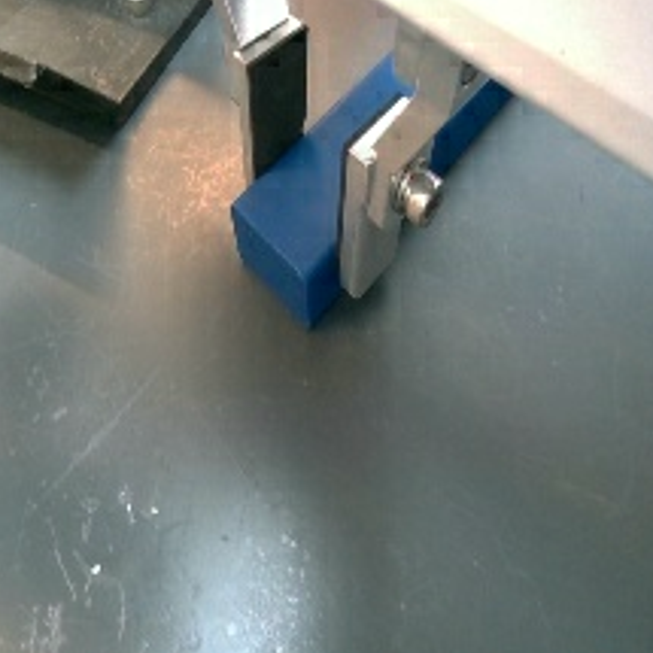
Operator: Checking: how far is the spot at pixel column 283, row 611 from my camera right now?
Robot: 11.3 cm
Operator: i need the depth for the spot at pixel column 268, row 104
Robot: 13.5 cm
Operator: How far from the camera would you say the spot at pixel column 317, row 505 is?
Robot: 12.3 cm
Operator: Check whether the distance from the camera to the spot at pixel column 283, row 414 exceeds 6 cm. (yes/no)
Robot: yes
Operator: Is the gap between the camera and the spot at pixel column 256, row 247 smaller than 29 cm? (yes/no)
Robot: yes
